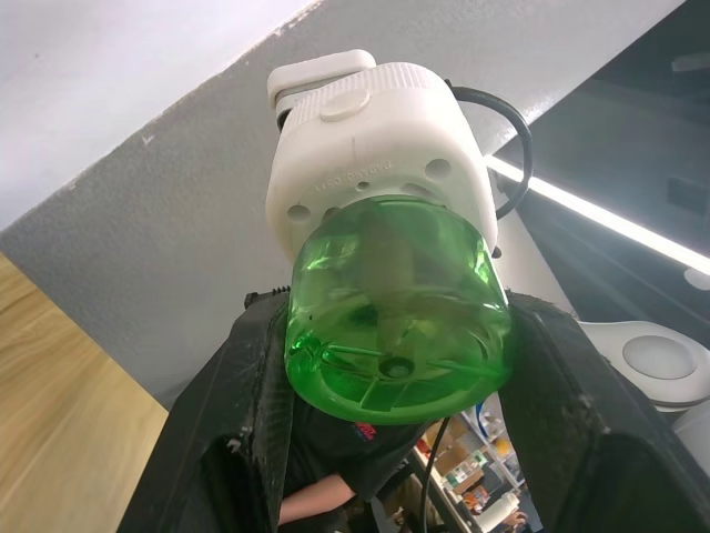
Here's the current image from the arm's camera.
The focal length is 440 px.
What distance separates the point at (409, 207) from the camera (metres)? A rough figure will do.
Approximately 0.09 metres
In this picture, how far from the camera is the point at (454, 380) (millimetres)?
Approximately 77 millimetres
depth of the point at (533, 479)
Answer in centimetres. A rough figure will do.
Approximately 7 centimetres
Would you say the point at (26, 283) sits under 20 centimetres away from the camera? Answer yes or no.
No
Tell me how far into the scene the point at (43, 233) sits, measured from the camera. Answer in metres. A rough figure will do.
Approximately 0.60 metres
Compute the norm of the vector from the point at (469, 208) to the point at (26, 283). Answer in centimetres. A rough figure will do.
Approximately 50 centimetres
